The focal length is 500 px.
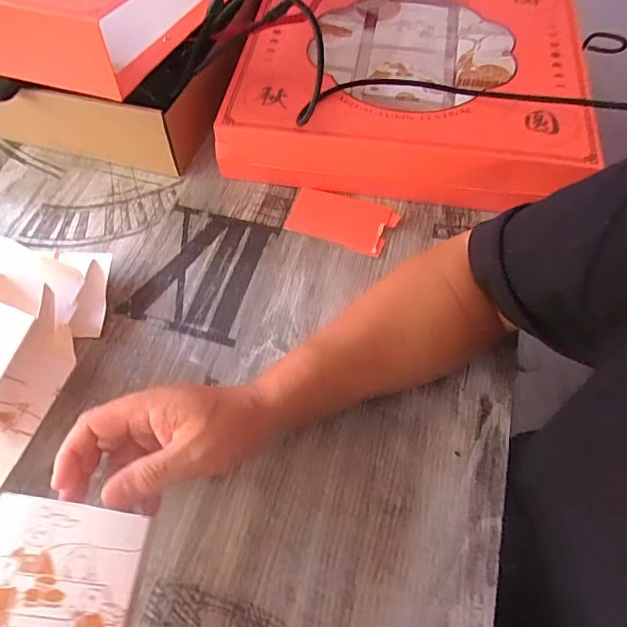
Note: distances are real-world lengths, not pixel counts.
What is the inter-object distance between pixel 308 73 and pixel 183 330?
1.051 feet

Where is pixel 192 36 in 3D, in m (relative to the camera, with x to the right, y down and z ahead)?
(-0.120, -0.276, 0.484)

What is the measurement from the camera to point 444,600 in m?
0.351

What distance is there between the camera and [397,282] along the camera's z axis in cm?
39.9

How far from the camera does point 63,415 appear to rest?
0.410 meters

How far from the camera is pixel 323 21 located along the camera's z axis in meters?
0.598

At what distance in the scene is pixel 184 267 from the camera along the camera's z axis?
487 mm

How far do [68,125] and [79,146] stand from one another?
0.095ft

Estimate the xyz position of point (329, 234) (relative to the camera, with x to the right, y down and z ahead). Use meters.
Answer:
(0.019, -0.096, 0.598)

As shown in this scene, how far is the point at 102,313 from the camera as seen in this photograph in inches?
17.63

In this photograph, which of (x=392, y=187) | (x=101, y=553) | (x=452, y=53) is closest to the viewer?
(x=101, y=553)

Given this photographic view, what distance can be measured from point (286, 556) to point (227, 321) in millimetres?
203

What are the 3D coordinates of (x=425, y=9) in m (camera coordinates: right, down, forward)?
(0.138, -0.376, 0.614)

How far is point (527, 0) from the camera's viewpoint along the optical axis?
23.75 inches

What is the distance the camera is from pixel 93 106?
1.625ft

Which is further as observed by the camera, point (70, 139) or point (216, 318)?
point (70, 139)

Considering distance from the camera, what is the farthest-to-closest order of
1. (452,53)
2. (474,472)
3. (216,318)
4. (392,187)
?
(452,53), (392,187), (216,318), (474,472)

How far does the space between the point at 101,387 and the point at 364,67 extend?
1.445 feet

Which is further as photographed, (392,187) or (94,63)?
(392,187)

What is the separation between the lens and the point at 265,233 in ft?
1.671

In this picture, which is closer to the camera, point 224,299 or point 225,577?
point 225,577

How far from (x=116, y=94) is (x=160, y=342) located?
0.224 meters

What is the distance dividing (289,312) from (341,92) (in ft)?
0.778
